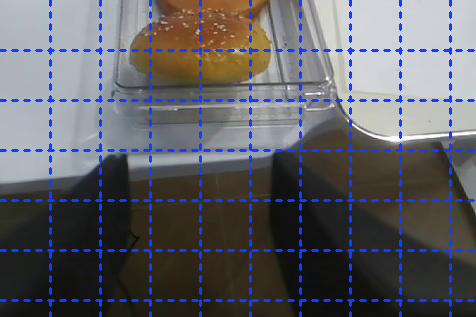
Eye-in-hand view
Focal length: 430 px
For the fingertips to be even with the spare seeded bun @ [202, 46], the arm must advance 144 mm.
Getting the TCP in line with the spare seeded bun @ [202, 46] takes 4 mm to the right and 8 mm up.
